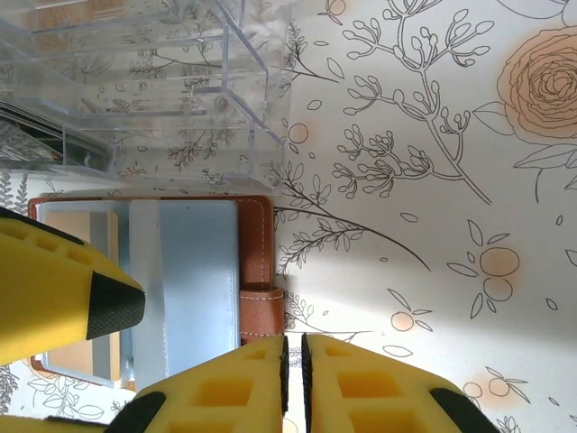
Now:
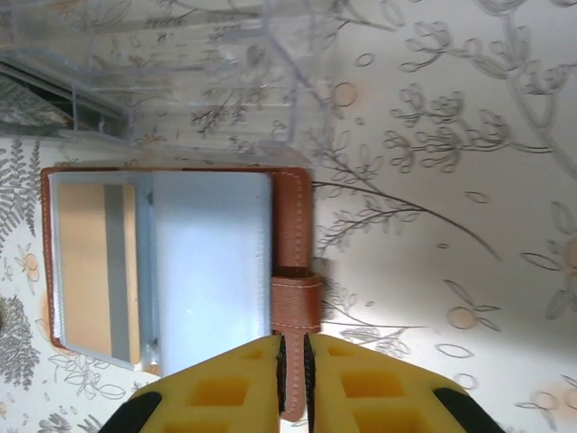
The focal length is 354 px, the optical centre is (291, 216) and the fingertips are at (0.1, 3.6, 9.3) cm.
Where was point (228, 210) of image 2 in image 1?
[201, 233]
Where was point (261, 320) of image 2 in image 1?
[233, 329]
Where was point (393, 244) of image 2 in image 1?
[343, 260]
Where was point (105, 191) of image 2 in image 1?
[91, 218]
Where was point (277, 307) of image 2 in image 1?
[245, 317]
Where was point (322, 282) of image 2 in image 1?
[284, 295]
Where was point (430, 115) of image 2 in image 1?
[369, 150]
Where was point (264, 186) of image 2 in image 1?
[232, 211]
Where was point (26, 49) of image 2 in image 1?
[23, 94]
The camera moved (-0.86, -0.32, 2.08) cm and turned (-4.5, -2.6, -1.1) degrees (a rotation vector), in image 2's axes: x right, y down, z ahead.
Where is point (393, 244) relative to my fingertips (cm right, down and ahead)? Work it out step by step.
Same point in image 1: (343, 260)
Lens distortion: small
With the camera's turn undone = (343, 260) rotated by (4.5, 2.6, 1.1) degrees = (359, 233)
Parallax in x = 359 - 393 = -34 px
Pixels from centre = 359 - 291 = 68 px
Depth = (focal length * move right - pixels from centre * move ahead) / parallax = (354 * (-0.86) - 68 * 2.08) / (-34) = (-304.44 - 141.44) / (-34) = -445.88 / (-34) = 13.1 cm
Right of the camera = (x - centre x) * depth / focal length = (393 - 291) * 13.1 / 354 = 3.8 cm
Down from the camera = (y - centre y) * depth / focal length = (244 - 216) * 13.1 / 354 = 1.0 cm
Offset = (right, down, depth) - fingertips = (3.8, 1.0, 13.1) - (0.1, 3.6, 9.3) = (3.7, -2.6, 3.8) cm
Between the fingers? no
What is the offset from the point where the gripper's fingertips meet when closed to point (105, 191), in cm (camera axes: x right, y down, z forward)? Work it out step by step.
Same point in image 1: (91, 218)
Lens distortion: small
With the camera's turn undone = (91, 218) rotated by (4.5, 2.6, 1.1) degrees = (111, 187)
Parallax in x = 111 - 105 = 6 px, too small to triangulate
Depth ≈ 16.7 cm
Right of the camera = (x - centre x) * depth / focal length = (105 - 291) * 16.7 / 354 = -8.8 cm
Down from the camera = (y - centre y) * depth / focal length = (191 - 216) * 16.7 / 354 = -1.2 cm
Offset = (right, down, depth) - fingertips = (-8.8, -1.2, 16.7) - (0.1, 3.6, 9.3) = (-8.9, -4.8, 7.4) cm
Between the fingers? no
